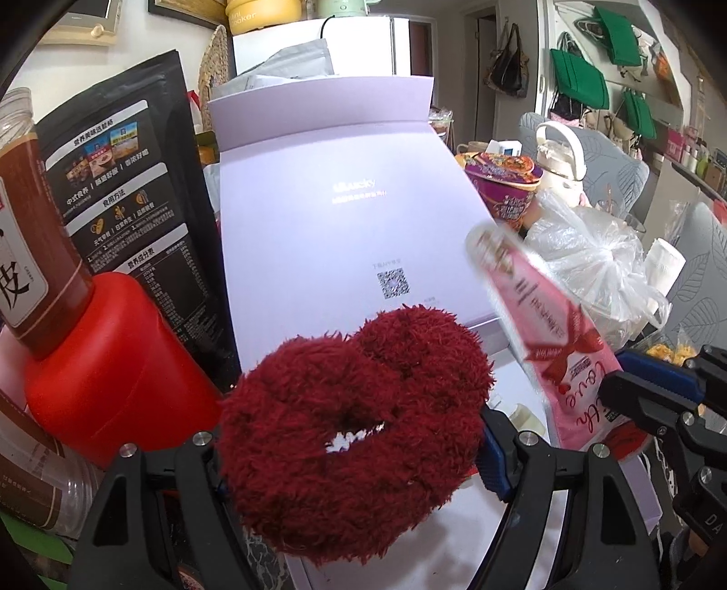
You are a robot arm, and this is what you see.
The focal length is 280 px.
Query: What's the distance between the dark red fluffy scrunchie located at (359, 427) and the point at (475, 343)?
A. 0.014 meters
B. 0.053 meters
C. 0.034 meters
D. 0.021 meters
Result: B.
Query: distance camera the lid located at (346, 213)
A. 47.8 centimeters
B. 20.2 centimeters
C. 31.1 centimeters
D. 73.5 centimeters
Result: B.
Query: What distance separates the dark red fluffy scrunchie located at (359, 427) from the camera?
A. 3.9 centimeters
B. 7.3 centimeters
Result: B.
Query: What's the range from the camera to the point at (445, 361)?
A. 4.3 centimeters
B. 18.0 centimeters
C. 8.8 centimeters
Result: C.
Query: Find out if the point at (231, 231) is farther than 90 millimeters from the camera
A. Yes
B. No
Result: A.
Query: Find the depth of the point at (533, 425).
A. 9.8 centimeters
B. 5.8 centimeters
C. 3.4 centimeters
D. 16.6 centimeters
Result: D.
